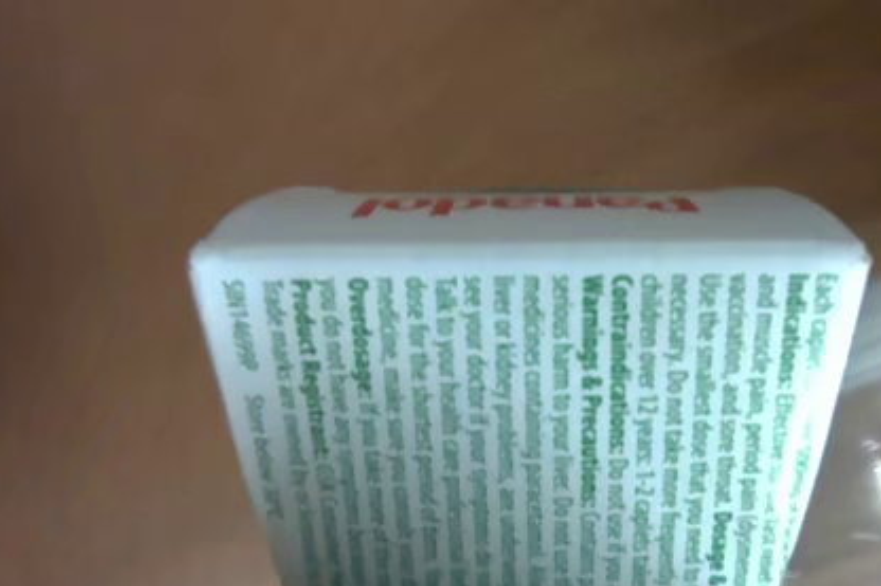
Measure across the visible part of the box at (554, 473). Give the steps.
Real size: about 4.8 cm
Endpoints: (244, 473), (814, 473)
Apparent size = 814 - 244 = 570 px
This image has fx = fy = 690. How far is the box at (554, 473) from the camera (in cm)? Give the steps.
Distance = focal length * real size / apparent size = 690 * 4.8 / 570 = 5.8 cm
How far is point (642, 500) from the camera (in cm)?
5.9
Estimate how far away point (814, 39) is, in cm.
25.0
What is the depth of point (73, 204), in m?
0.246
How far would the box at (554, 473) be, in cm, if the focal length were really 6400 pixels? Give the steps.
Distance = focal length * real size / apparent size = 6400 * 4.8 / 570 = 53.9 cm
